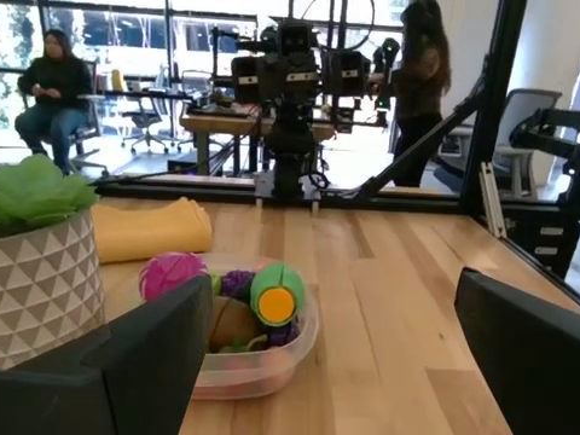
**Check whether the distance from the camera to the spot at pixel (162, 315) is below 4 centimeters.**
no

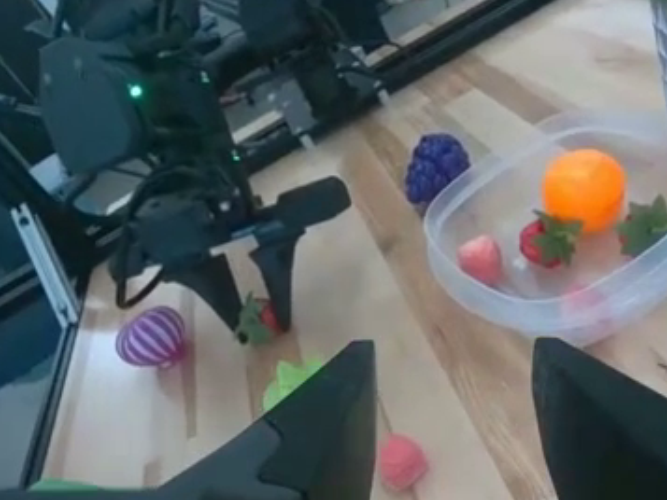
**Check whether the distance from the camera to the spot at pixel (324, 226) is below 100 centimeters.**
yes

